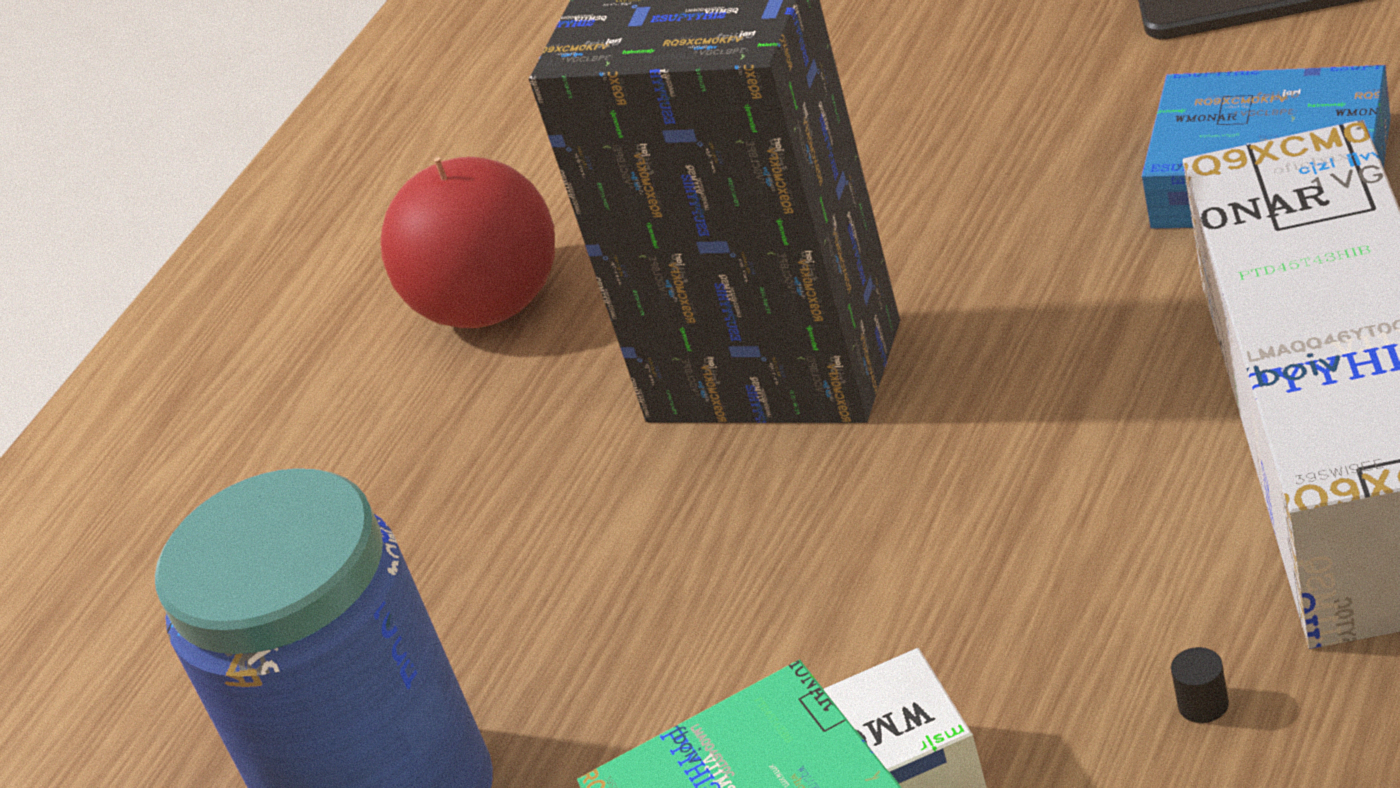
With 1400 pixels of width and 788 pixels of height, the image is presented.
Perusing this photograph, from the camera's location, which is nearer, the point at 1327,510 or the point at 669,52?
the point at 1327,510

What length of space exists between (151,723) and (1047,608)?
341 mm

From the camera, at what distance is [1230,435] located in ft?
3.214

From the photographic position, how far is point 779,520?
100.5 centimetres

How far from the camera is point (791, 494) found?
3.327 ft

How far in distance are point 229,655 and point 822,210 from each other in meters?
0.283

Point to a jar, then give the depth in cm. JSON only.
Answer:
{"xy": [314, 641], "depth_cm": 84.0}

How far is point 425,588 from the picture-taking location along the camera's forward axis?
40.33 inches

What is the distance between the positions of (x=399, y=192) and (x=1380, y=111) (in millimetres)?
407

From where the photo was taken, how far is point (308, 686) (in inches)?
33.26

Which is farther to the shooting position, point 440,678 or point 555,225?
point 555,225

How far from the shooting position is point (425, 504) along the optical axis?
3.487 feet

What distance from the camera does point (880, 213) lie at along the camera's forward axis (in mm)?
1136

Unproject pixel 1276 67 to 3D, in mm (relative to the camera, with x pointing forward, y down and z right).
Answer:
(1147, -141, 250)

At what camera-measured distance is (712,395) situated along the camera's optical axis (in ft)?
3.432

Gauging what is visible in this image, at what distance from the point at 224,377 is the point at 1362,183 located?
0.496 meters

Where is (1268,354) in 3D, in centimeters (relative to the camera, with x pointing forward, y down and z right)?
(91.0, -1.4, 19.5)

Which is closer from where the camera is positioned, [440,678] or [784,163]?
[440,678]
